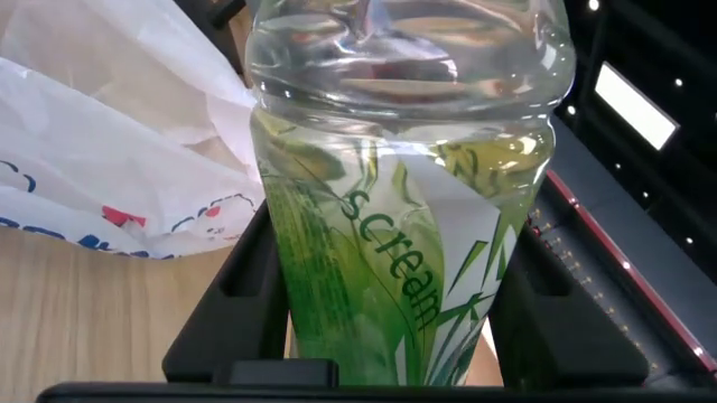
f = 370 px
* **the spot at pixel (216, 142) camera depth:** 12.6 in
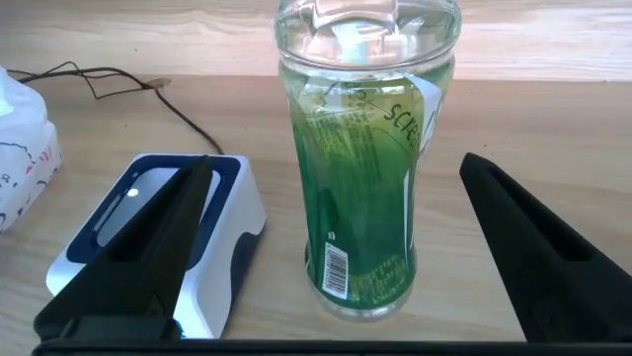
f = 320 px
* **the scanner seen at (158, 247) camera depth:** 3.1 in
